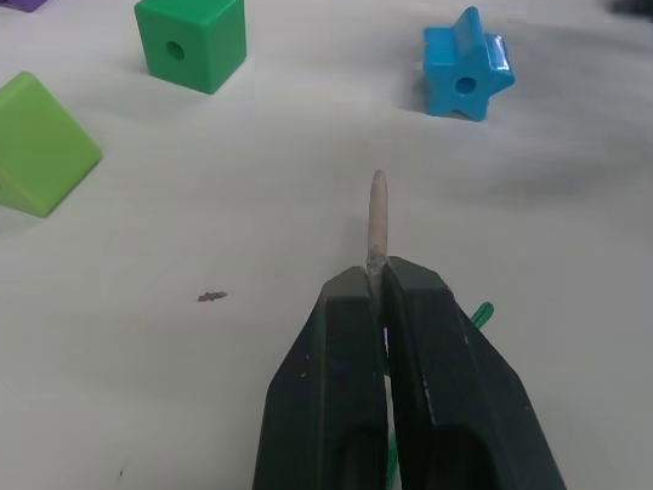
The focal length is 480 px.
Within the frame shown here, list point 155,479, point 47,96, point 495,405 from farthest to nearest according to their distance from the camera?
point 47,96, point 155,479, point 495,405

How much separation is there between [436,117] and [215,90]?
8.6cm

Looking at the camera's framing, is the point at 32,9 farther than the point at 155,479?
Yes

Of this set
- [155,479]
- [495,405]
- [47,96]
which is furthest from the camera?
[47,96]

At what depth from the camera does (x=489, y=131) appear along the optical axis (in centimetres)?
18.2

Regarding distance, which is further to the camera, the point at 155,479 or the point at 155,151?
the point at 155,151

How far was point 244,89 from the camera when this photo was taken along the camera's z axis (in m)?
0.188

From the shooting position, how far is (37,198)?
0.140 metres

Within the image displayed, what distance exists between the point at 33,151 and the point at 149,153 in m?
0.036

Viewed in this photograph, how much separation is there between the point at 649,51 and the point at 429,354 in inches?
9.34

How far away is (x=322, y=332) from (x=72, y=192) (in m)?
0.117

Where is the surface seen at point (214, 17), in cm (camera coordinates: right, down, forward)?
(-3.8, -7.8, 16.2)

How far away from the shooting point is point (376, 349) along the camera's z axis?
6.8 cm

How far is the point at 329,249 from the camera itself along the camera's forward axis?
14.2cm

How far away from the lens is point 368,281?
0.284 ft

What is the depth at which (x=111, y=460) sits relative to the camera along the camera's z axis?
106mm

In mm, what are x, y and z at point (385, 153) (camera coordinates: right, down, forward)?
(21, -33, 171)

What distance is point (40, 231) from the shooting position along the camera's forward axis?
0.143m

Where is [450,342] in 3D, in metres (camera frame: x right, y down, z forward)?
(0.018, 0.014, 0.068)

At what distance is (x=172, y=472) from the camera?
0.344 feet

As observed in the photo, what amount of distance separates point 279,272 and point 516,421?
0.087 m

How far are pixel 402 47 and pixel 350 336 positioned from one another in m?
0.177
